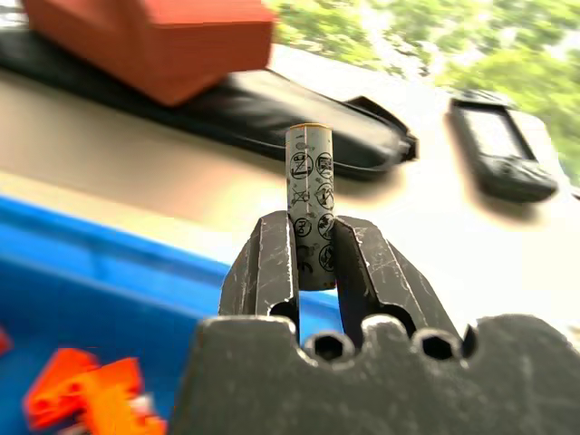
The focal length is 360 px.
### which is nearer, the silvery-grey battery near (310, 182) or the point at (66, 44)
Format: JSON
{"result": "silvery-grey battery near (310, 182)"}

### Camera distance of the point at (188, 169) (mm)? Format: JSON
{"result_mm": 307}

### Is the point at (511, 107) farther from the camera than the point at (313, 325), or is it the other way around? Format: JSON
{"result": "point at (511, 107)"}

### camera to the point at (531, 183) distance pls
Answer in mm. Format: JSON
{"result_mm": 316}

### I want to know how far the point at (391, 221) is from the camera. Answer in mm. Format: JSON
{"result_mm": 303}

### How far is the point at (66, 44) located from the silvery-grey battery near (310, 182) (mm)? Format: JSON
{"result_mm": 354}

